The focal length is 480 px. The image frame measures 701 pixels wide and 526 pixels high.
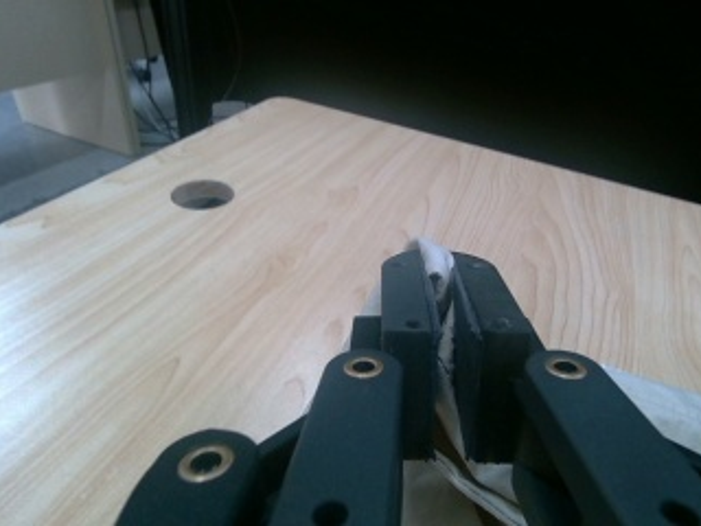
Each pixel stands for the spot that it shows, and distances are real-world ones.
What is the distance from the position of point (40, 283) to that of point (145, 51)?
193.1 cm

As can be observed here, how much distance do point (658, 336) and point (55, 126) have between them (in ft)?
7.697

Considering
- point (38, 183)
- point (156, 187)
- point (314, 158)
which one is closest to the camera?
point (156, 187)

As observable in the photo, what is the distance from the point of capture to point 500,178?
0.471 meters

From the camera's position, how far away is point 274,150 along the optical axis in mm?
482

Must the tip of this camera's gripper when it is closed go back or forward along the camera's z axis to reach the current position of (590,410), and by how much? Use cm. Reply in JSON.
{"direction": "back", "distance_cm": 5.3}

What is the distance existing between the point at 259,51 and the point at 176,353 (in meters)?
1.105

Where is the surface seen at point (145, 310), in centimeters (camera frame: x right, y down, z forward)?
(-12.0, 2.8, 29.2)

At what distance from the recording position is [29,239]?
340 mm

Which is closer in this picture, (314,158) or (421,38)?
(314,158)

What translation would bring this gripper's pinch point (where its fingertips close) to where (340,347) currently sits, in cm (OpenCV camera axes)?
(-2.5, 4.1, 16.3)

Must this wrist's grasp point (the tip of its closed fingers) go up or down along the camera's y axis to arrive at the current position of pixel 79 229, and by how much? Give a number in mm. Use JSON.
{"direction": "up", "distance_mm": 32}

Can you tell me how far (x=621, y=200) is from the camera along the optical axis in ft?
1.488

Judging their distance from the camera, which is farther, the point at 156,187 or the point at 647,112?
the point at 647,112

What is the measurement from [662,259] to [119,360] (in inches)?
15.79

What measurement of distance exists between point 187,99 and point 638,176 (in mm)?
1359

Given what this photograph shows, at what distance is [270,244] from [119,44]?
5.829 feet

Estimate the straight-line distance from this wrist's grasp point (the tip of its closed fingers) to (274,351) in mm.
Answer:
175

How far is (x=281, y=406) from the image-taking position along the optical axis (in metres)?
0.242

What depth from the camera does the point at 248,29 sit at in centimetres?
121.9

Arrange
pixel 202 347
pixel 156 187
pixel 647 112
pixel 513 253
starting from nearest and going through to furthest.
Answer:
pixel 202 347, pixel 513 253, pixel 156 187, pixel 647 112

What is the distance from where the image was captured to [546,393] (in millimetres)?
63

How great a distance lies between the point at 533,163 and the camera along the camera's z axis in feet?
1.683

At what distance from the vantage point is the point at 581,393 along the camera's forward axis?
0.063 meters

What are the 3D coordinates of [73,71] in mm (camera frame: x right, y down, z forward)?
(-926, -645, 1676)

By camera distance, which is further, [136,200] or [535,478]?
[136,200]

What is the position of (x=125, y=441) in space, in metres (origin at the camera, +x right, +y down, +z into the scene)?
(-0.101, 0.081, 0.224)
